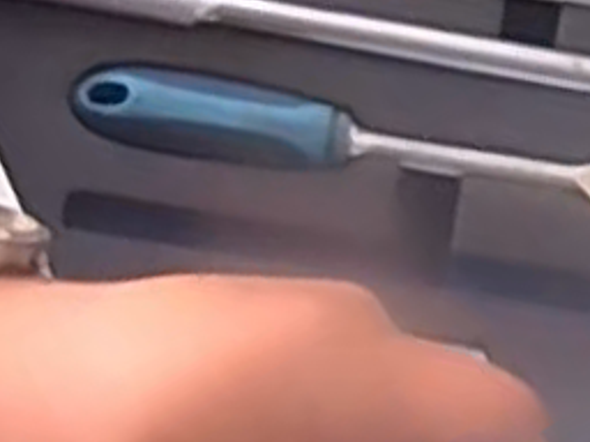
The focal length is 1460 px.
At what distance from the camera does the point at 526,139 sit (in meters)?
0.546

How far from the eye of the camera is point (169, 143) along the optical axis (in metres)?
0.546

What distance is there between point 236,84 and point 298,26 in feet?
0.105

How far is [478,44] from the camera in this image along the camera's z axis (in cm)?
55.4

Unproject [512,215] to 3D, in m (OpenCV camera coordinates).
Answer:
(0.080, -0.002, 0.544)

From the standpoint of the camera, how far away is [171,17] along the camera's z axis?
0.550 meters

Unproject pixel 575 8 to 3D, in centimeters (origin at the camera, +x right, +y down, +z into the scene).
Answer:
(10.6, -8.0, 55.9)

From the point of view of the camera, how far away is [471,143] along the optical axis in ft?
1.796

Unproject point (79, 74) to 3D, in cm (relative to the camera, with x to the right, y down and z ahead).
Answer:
(-8.1, -5.5, 54.9)

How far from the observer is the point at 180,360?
26.8cm

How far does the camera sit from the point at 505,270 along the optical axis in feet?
1.779

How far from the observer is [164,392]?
26.1 centimetres

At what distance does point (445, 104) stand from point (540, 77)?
0.037 m

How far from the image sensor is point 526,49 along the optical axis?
55.4 centimetres
